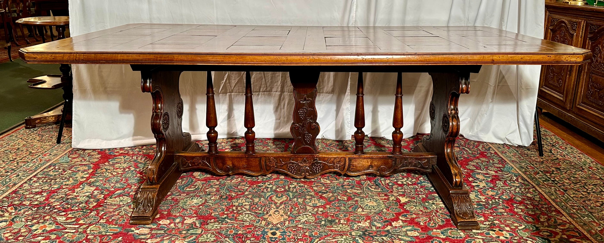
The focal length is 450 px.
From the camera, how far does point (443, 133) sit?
2.28m

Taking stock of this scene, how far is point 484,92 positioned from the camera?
3.16 m

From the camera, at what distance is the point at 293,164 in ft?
7.88

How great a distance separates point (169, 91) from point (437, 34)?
1394mm

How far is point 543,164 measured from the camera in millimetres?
2717

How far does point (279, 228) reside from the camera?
197cm

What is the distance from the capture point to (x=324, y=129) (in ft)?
10.5

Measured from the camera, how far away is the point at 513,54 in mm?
1634

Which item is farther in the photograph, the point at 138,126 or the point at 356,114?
the point at 138,126

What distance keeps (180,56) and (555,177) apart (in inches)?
84.6

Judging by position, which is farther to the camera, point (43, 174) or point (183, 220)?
point (43, 174)

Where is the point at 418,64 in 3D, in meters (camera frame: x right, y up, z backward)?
(0.43, 0.21, -1.65)

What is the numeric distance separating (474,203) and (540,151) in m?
0.94

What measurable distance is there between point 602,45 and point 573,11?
39cm

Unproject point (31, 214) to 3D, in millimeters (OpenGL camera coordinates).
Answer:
(-1261, -435, -2080)

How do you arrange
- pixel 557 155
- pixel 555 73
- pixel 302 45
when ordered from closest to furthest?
pixel 302 45, pixel 557 155, pixel 555 73

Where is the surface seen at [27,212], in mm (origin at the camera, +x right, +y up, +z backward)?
(-1296, -428, -2102)

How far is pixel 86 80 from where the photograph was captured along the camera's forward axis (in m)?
2.96

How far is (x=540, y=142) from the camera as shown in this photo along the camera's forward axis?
283cm

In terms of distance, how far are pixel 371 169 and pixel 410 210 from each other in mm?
360

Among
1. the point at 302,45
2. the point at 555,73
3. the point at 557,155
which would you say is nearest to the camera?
the point at 302,45

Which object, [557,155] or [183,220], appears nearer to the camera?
[183,220]

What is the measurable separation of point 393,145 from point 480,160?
2.15 ft
